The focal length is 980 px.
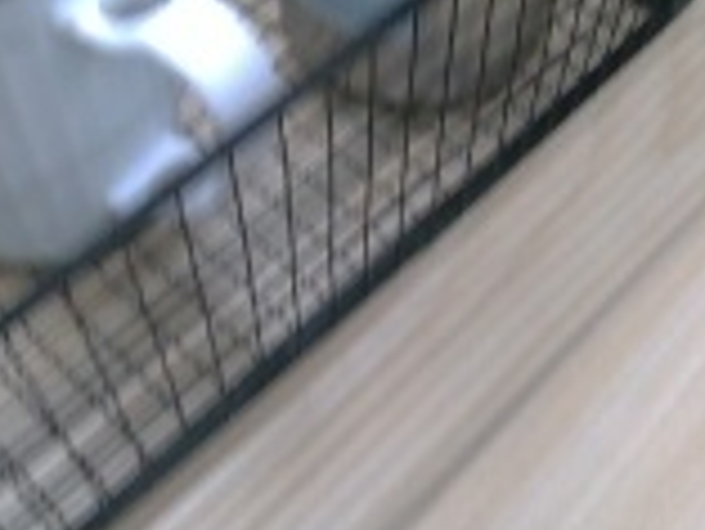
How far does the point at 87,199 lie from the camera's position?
24.6cm

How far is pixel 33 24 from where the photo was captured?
7.64 inches

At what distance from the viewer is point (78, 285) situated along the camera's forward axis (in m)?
0.275

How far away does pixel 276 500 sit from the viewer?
24.5cm

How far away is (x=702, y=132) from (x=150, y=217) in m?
0.204

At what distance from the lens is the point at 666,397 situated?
26.3 centimetres

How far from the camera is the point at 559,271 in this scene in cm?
28.3

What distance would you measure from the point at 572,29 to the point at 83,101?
179 millimetres

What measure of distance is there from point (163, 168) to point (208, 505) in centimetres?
8.7

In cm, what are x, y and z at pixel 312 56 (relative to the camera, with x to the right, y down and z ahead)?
(-1.3, -6.5, 30.2)

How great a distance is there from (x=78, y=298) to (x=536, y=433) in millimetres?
130

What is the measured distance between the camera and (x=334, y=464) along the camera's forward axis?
0.822ft

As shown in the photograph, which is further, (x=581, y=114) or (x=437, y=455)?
(x=581, y=114)

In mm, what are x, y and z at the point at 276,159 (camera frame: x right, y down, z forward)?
(-24, -33, 301)

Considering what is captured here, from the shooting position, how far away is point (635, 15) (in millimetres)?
336

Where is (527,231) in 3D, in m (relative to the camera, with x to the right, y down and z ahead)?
(0.050, -0.010, 0.290)

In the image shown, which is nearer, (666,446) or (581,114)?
(666,446)

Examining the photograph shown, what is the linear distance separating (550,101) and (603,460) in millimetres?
118

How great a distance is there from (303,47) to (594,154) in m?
0.096

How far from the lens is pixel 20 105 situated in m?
0.211
